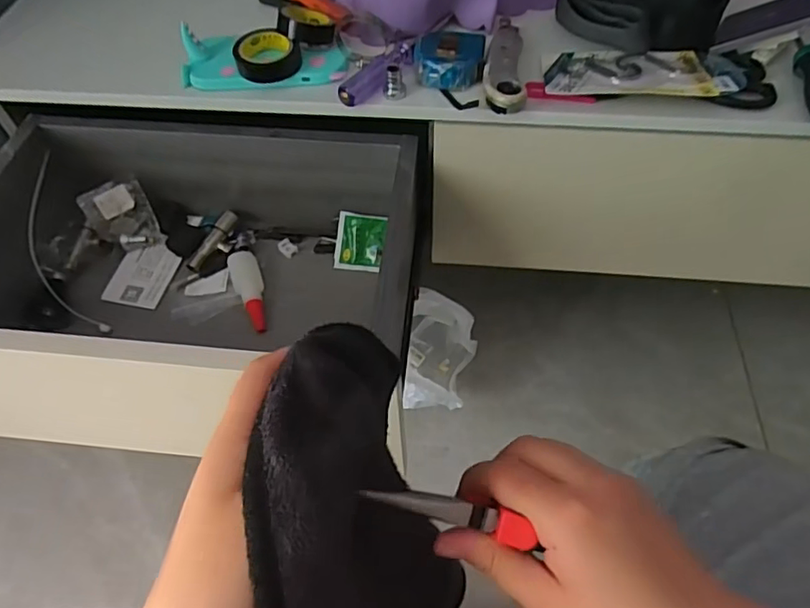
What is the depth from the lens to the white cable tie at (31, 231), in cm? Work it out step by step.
Opposite edges: (44, 152), (109, 334)
Physical size across the line of sight: about 21.9 cm
Apparent size = sqrt((109 - 44)^2 + (334 - 152)^2) = 193 px
Focal length: about 550 px
Distance = focal length * physical size / apparent size = 550 * 21.9 / 193 = 62.4 cm
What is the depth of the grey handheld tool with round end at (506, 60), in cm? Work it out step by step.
Opposite edges: (501, 17), (508, 113)
Physical size across the line of sight: about 9.5 cm
Apparent size = sqrt((508 - 501)^2 + (113 - 17)^2) = 96 px
Distance = focal length * physical size / apparent size = 550 * 9.5 / 96 = 54.4 cm
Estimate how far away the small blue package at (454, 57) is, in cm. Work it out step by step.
Opposite edges: (413, 59), (483, 59)
Physical size across the line of sight: about 7.0 cm
Apparent size = 483 - 413 = 70 px
Distance = focal length * physical size / apparent size = 550 * 7.0 / 70 = 55.0 cm
